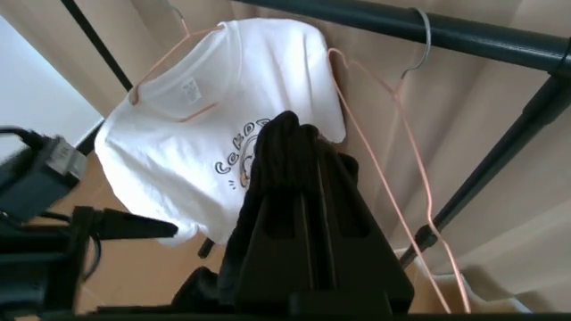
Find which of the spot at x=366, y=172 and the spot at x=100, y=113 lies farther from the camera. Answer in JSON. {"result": "spot at x=100, y=113"}
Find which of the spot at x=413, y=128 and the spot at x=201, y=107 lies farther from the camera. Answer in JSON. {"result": "spot at x=413, y=128"}
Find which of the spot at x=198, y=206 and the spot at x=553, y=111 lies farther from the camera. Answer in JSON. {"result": "spot at x=198, y=206"}
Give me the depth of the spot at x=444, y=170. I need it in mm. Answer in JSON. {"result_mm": 667}
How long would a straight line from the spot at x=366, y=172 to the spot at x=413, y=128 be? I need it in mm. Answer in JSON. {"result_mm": 254}
